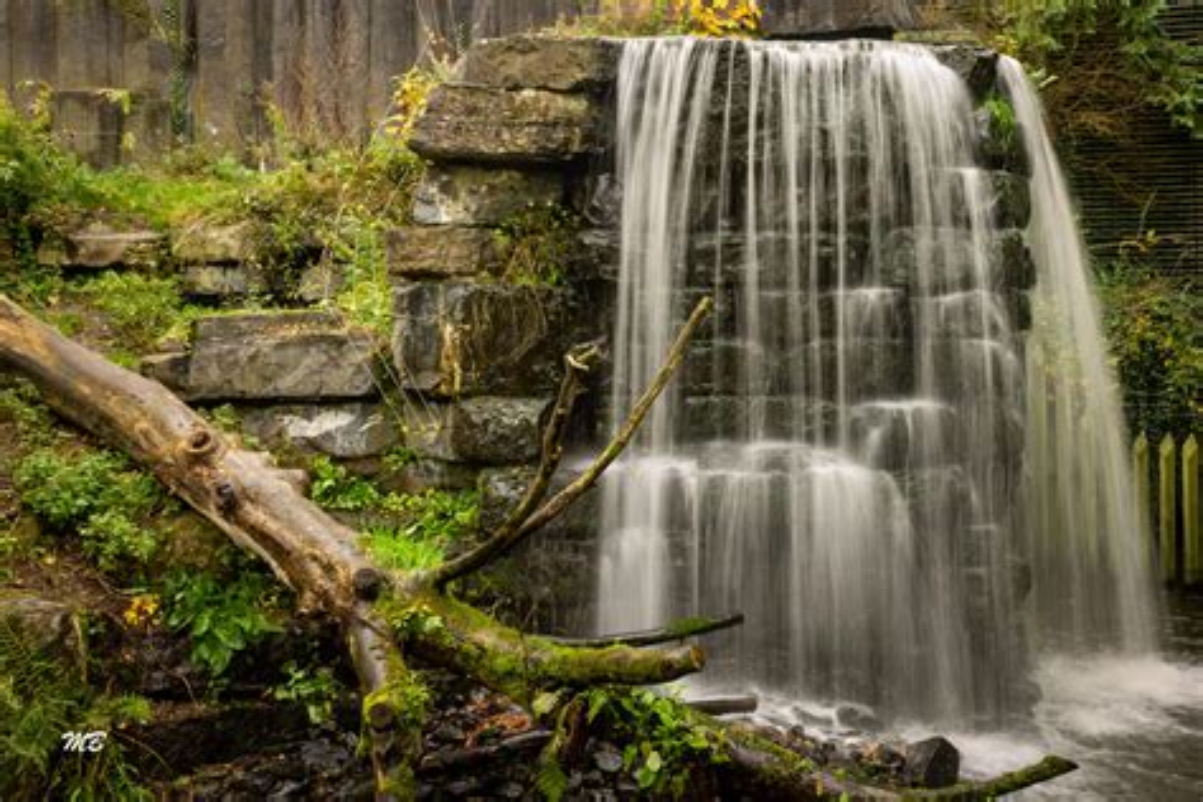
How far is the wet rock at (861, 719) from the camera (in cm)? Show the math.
Edge pixels: (834, 713), (882, 723)
Actual span ≈ 25.0 cm
Span in pixels = sqrt((882 - 834)^2 + (723 - 713)^2) = 49 px
Focal length ≈ 1000 px
Depth = focal length * actual span / span in pixels = 1000 * 25.0 / 49 = 510.2 cm
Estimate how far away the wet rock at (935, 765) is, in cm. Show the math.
Edge pixels: (904, 761), (960, 761)
Actual span ≈ 23.7 cm
Span in pixels = 960 - 904 = 56 px
Depth = focal length * actual span / span in pixels = 1000 * 23.7 / 56 = 423.2 cm
